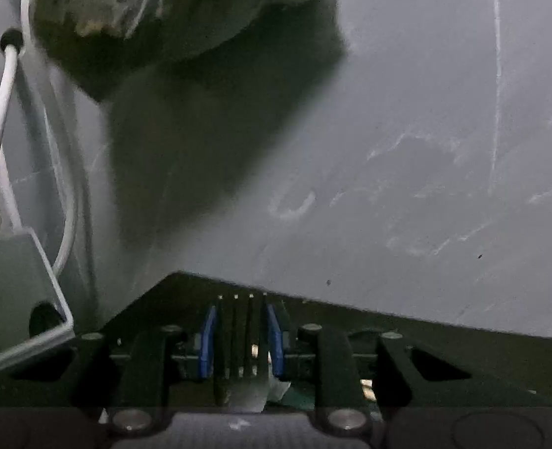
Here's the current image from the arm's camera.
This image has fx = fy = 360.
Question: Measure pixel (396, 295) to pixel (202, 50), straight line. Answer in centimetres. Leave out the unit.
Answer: 31.1

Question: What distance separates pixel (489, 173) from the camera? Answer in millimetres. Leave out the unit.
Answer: 297

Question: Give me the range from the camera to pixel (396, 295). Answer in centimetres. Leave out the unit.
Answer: 38.2

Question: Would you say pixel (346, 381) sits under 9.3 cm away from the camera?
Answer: Yes

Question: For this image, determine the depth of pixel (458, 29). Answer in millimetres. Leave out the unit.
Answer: 258

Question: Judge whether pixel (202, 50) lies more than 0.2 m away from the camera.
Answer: Yes

